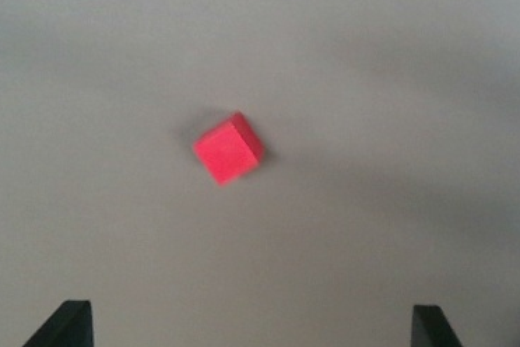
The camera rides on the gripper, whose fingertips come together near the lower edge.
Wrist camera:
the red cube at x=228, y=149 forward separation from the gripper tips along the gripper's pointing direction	216 millimetres
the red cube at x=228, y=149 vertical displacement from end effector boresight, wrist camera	up by 33 millimetres
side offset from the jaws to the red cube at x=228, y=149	left by 30 millimetres
